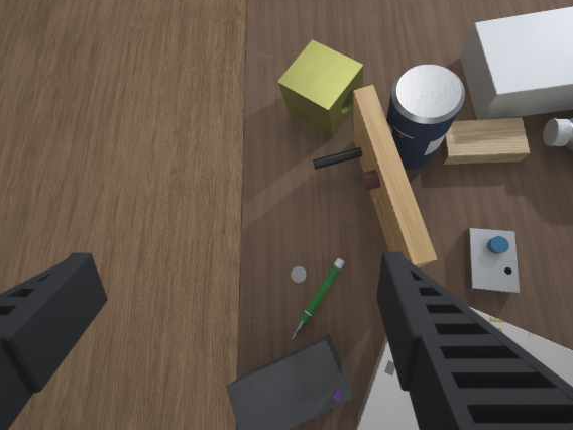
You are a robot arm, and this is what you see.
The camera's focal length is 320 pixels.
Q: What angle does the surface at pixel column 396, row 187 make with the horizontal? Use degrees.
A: around 0°
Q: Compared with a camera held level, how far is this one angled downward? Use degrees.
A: around 72°
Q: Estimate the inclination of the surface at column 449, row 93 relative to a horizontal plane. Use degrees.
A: around 0°
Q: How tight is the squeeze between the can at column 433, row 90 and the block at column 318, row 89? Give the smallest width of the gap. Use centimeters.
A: around 5.6 centimeters
